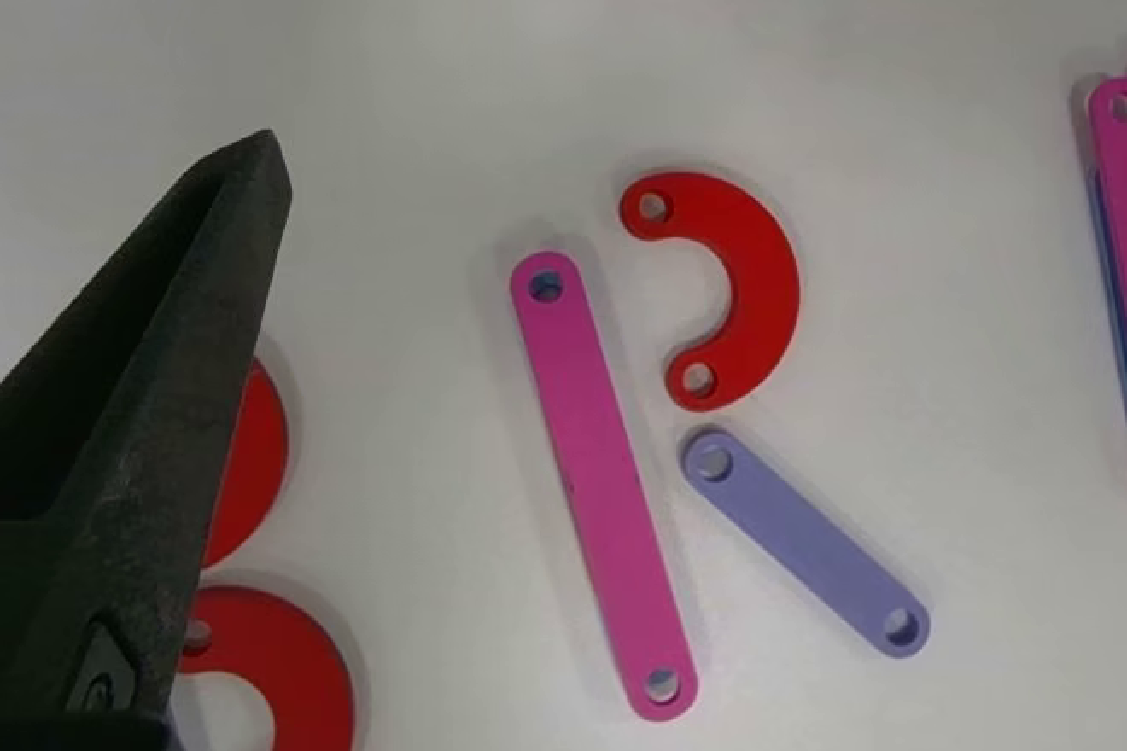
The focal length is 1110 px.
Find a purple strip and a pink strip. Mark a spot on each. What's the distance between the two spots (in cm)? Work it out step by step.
Purple strip: at (808, 545), depth: about 31.2 cm
Pink strip: at (600, 482), depth: about 30.2 cm
Offset across the image: about 6.2 cm
Depth offset = 31.2 - 30.2 = 1.0 cm
Straight-line distance = sqrt(offset across the image^2 + depth offset^2) = sqrt(6.2^2 + 1.0^2) = 6.3 cm
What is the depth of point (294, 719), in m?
0.290
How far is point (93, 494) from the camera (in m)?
0.077
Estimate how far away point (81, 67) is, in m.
0.306
